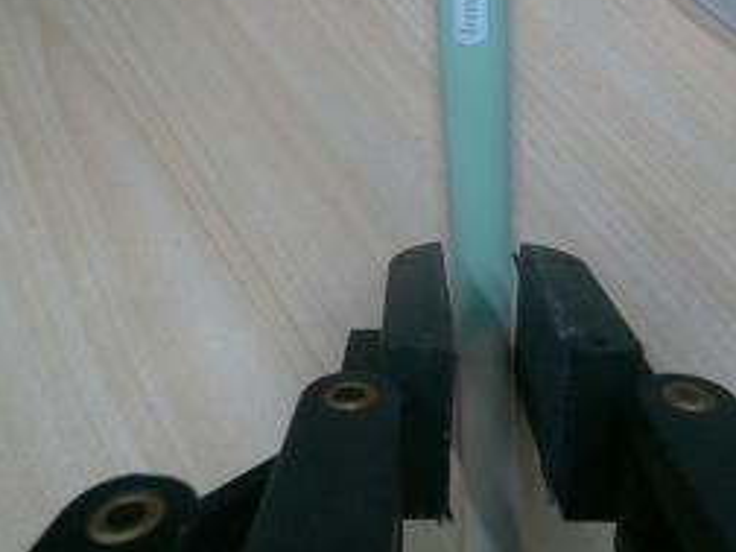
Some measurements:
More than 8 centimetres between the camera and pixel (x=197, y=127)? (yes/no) yes
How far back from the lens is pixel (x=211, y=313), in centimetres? I'd say 12.8 centimetres.
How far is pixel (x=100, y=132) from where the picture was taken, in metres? Roughly 0.148 metres from the viewpoint.
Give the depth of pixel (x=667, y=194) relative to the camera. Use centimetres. It's roughly 12.1 centimetres from the lens.
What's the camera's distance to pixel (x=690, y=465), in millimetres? That's 55 millimetres.
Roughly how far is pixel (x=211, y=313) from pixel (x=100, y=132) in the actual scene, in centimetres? The distance is about 5.4 centimetres.
